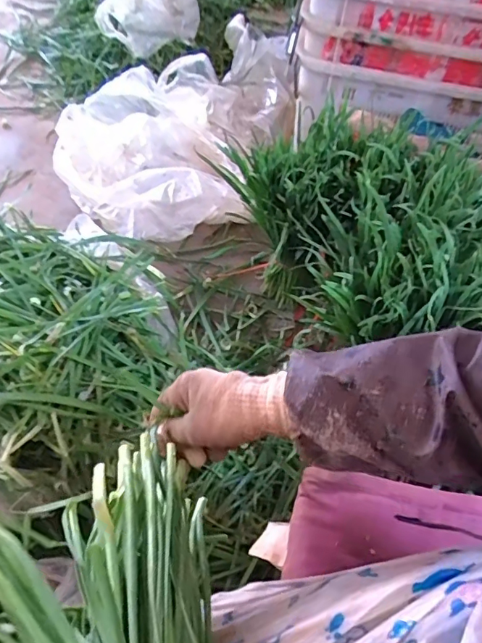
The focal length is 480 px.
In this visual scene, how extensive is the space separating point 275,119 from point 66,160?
57.3cm

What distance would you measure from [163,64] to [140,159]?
0.431m

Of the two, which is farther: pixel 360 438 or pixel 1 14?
pixel 1 14

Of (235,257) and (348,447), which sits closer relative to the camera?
(348,447)

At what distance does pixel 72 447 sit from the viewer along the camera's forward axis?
617 mm

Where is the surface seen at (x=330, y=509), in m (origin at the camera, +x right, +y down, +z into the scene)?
(0.087, 0.184, 0.459)

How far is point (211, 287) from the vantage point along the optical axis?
1102 millimetres

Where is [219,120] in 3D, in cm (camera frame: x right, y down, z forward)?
(-5.8, -54.1, 130.8)

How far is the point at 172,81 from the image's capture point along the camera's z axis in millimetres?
1355

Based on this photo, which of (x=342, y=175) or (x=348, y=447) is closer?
(x=348, y=447)

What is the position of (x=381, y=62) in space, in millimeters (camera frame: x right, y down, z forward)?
(301, -552, 1036)

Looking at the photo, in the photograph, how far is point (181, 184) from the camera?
3.565 ft

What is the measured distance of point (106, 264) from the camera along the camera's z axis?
0.824 meters

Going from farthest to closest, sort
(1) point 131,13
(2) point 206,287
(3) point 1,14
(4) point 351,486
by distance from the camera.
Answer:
(3) point 1,14, (1) point 131,13, (2) point 206,287, (4) point 351,486

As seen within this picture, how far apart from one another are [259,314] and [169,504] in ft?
2.330

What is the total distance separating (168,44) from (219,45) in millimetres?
170

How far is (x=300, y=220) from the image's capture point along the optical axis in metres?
0.803

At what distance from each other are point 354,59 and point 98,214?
67.4cm

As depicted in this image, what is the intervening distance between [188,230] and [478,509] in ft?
2.843

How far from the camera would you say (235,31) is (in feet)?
4.430

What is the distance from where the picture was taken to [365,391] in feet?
1.154

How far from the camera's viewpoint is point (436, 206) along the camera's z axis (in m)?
0.675

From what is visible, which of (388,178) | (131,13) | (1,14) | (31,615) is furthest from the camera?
(1,14)
